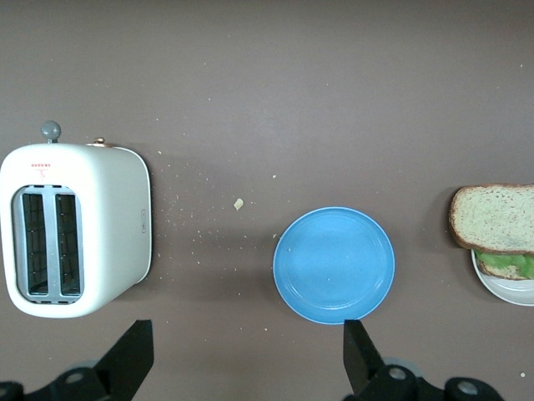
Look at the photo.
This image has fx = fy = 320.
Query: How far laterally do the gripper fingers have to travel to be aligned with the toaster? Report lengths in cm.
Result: left by 22.4 cm
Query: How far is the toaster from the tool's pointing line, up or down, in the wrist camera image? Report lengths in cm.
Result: up by 2.9 cm
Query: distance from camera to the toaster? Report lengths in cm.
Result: 39.0 cm
